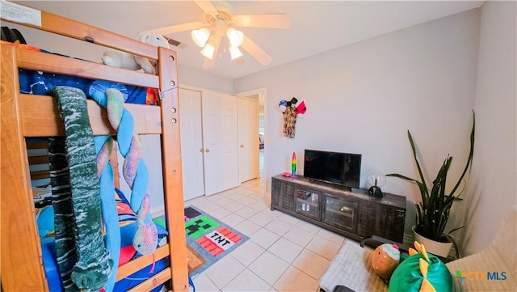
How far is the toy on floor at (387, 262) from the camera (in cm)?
115.1
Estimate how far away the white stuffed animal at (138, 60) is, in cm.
76.3
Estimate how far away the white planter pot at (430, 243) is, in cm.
162.8
